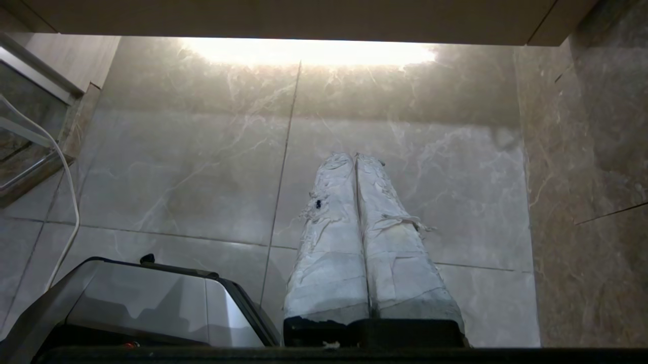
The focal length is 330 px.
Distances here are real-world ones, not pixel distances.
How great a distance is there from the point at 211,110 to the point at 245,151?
162 millimetres

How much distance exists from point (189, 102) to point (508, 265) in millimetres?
872

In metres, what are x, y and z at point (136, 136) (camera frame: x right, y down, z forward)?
(-0.508, -0.123, 0.867)

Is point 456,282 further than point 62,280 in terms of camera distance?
Yes

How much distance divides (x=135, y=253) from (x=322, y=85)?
0.620 metres

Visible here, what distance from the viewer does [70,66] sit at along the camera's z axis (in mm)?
822

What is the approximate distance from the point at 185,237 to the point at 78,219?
0.946ft

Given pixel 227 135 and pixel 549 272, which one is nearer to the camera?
pixel 549 272

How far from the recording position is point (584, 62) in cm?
56.5

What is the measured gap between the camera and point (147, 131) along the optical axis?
869mm

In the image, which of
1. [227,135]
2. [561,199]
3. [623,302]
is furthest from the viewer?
[227,135]

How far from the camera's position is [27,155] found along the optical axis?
2.737ft

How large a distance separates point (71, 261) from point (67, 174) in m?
0.233

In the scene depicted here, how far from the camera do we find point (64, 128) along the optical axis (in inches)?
33.47

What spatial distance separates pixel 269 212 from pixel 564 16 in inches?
26.77

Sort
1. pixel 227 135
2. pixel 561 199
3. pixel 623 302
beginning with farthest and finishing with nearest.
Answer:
pixel 227 135
pixel 561 199
pixel 623 302

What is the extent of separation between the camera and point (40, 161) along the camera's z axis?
815 millimetres

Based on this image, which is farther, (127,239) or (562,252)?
(127,239)

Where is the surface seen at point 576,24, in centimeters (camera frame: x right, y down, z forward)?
(43.4, -27.5, 56.2)

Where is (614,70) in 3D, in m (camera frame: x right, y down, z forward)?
(0.438, -0.171, 0.494)

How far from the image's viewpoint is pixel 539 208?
0.666 m

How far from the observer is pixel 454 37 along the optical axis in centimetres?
61.8

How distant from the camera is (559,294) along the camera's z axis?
58.3 centimetres
